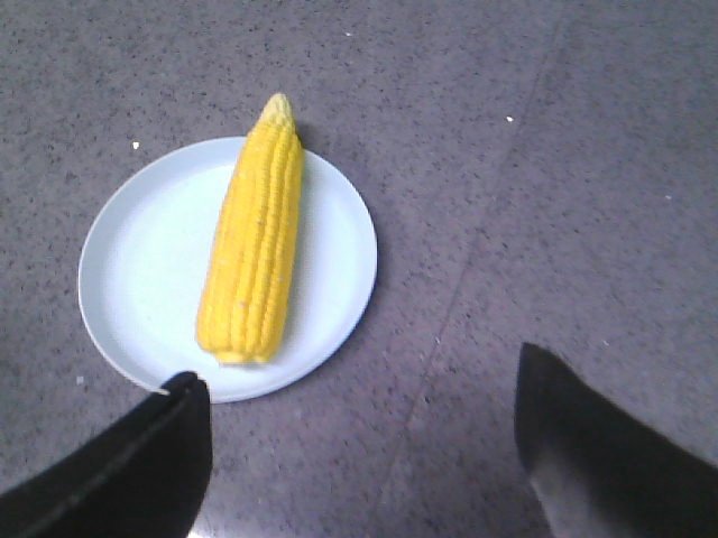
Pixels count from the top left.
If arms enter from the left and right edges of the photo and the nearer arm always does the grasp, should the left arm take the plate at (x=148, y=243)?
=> yes
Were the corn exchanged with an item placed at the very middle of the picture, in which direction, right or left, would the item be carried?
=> left
